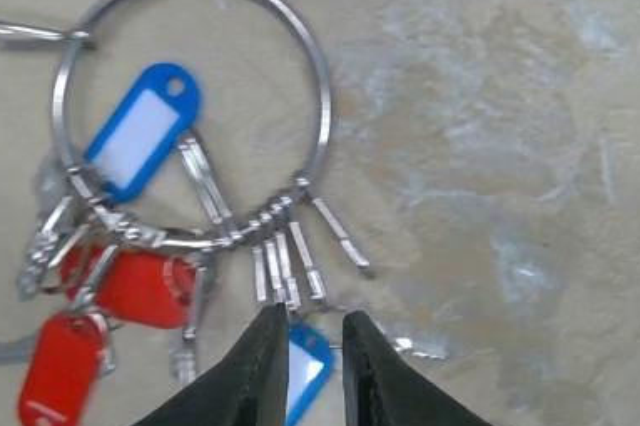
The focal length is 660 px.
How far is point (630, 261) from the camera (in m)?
0.191
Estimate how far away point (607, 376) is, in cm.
19.7
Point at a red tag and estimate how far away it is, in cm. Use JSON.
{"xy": [62, 373], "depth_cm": 21.7}
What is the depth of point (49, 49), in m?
0.206
